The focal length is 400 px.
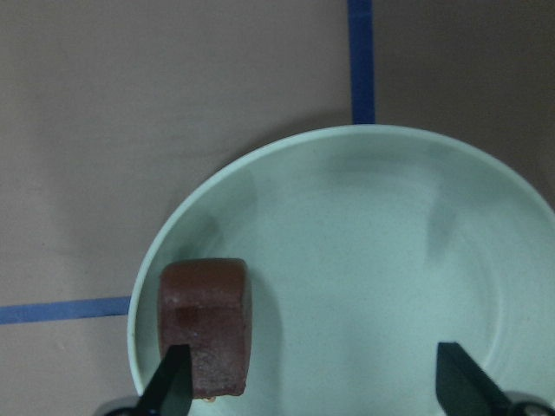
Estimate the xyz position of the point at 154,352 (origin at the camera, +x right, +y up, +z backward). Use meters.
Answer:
(-0.059, -0.067, -0.186)

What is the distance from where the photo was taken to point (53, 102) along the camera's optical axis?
0.566 feet

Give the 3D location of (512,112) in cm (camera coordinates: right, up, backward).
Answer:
(10.1, 4.1, -17.4)

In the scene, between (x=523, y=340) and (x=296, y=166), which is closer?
(x=296, y=166)

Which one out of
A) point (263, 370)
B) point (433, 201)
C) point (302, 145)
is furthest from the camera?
point (263, 370)

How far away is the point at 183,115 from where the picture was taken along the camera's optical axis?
174mm

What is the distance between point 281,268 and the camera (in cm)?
19.1

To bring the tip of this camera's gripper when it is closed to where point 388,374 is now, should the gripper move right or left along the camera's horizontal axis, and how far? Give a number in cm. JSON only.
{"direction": "right", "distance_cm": 4.4}

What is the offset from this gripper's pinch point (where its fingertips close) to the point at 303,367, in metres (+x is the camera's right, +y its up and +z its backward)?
(-0.001, -0.024, -0.046)

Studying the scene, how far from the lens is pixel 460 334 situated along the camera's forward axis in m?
0.20

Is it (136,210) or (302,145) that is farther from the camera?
(136,210)

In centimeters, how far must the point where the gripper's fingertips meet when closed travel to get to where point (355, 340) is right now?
4.9

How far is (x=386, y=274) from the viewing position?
192 mm

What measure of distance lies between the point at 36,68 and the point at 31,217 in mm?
67

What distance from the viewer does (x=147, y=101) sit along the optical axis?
6.80 inches

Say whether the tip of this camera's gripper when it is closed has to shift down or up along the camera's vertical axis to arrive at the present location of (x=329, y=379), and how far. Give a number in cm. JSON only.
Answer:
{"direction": "down", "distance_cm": 3.1}

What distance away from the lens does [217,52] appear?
0.17 metres

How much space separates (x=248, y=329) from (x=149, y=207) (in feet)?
0.24

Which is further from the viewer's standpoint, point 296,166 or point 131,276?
point 131,276

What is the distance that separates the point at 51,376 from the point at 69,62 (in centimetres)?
16.1

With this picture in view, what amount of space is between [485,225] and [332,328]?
0.284 ft

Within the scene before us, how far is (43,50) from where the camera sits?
0.547 feet

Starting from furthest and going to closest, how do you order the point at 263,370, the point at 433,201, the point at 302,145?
the point at 263,370 → the point at 433,201 → the point at 302,145

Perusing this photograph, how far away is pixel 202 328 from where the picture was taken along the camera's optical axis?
15.1cm

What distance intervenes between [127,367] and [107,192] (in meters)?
0.09

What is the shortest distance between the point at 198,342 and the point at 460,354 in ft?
0.31

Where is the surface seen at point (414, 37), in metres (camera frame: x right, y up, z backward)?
(0.055, 0.070, -0.166)
